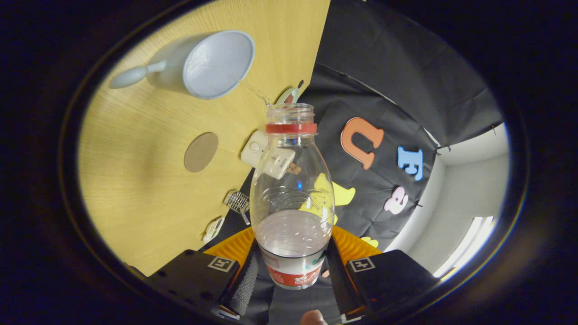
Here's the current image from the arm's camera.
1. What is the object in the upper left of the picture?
It is a pale blue cup with a long handle.
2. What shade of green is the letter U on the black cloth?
It's orange, not green.
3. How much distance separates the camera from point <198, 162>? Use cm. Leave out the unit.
30.8
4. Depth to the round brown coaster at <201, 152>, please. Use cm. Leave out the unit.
30.1
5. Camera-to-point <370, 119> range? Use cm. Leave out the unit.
88.4
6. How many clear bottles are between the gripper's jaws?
There is one clear bottle between the jaws.
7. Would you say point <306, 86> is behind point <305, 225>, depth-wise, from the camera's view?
Yes.
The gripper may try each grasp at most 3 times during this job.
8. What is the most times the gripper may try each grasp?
3 times
